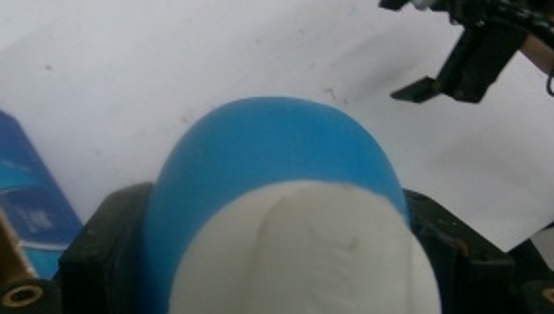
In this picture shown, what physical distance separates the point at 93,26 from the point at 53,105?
9.2 centimetres

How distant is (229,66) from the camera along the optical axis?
44.2 cm

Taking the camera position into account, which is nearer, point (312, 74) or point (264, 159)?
point (264, 159)

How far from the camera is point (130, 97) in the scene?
421mm

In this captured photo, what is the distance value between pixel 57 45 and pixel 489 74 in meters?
0.391

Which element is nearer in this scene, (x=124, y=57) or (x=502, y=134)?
(x=124, y=57)

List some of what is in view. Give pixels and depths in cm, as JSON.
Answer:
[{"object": "white cap", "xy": [303, 297], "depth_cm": 5.6}]

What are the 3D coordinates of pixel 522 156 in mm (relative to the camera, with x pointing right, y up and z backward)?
(260, 0, -486)

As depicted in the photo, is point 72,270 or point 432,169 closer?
point 72,270

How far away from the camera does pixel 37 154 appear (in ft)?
1.296

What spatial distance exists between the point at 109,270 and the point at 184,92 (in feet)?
1.246

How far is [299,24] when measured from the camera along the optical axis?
0.460 m

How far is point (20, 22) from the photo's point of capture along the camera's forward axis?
411 mm

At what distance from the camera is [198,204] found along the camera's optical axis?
0.246 ft

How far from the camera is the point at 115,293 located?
70mm

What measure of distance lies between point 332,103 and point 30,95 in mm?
312

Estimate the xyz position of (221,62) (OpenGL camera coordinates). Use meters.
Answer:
(-0.058, 0.097, -0.441)

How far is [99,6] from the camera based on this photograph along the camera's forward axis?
42.6cm
